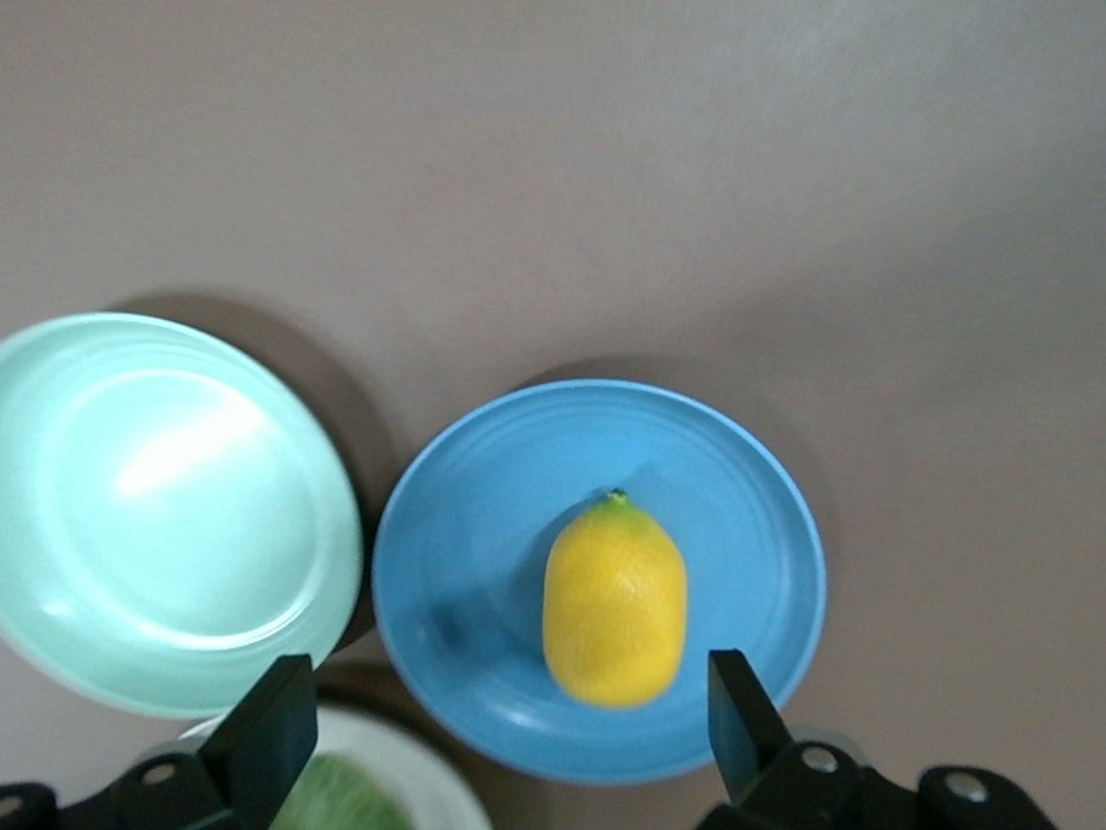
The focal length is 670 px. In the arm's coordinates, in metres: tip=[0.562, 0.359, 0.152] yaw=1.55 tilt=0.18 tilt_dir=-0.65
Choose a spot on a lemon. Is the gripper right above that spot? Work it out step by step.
Lemon: pixel (616, 578)
Spot straight below the gripper: (564, 465)
Error right in the image ≈ 0.025 m
Error up in the image ≈ -0.030 m
Image right, in the arm's axes = (cos(yaw), sin(yaw)) = (cos(1.55), sin(1.55)) = (0.021, 1.000)
Image up, in the arm's axes = (-sin(yaw), cos(yaw)) = (-1.000, 0.021)
Move = error right * image right + error up * image up = 0.025 * (0.021, 1.000) + (-0.030) * (-1.000, 0.021) = (0.031, 0.024) m
Target = tip + move = (0.562, 0.359) + (0.031, 0.024) = (0.593, 0.383) m
Length of the move = sqrt(0.031^2 + 0.024^2) = 0.039 m
Lined up (within 0.02 m)? 0.039 >= 0.02, so no
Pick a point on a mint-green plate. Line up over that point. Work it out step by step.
Mint-green plate: pixel (182, 535)
Spot straight below the gripper: (564, 465)
Error right in the image ≈ -0.189 m
Error up in the image ≈ -0.039 m
Image right, in the arm's axes = (cos(yaw), sin(yaw)) = (cos(1.55), sin(1.55)) = (0.021, 1.000)
Image up, in the arm's axes = (-sin(yaw), cos(yaw)) = (-1.000, 0.021)
Move = error right * image right + error up * image up = -0.189 * (0.021, 1.000) + (-0.039) * (-1.000, 0.021) = (0.035, -0.190) m
Target = tip + move = (0.562, 0.359) + (0.035, -0.190) = (0.597, 0.169) m
Length of the move = sqrt(0.035^2 + (-0.190)^2) = 0.193 m
Lined up to begin with (within 0.02 m)? 0.193 >= 0.02, so no
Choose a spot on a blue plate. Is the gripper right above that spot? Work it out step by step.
Blue plate: pixel (477, 510)
Spot straight below the gripper: (564, 465)
Error right in the image ≈ -0.041 m
Error up in the image ≈ -0.024 m
Image right, in the arm's axes = (cos(yaw), sin(yaw)) = (cos(1.55), sin(1.55)) = (0.021, 1.000)
Image up, in the arm's axes = (-sin(yaw), cos(yaw)) = (-1.000, 0.021)
Move = error right * image right + error up * image up = -0.041 * (0.021, 1.000) + (-0.024) * (-1.000, 0.021) = (0.023, -0.042) m
Target = tip + move = (0.562, 0.359) + (0.023, -0.042) = (0.585, 0.317) m
Length of the move = sqrt(0.023^2 + (-0.042)^2) = 0.048 m
Lined up (within 0.02 m)? 0.048 >= 0.02, so no
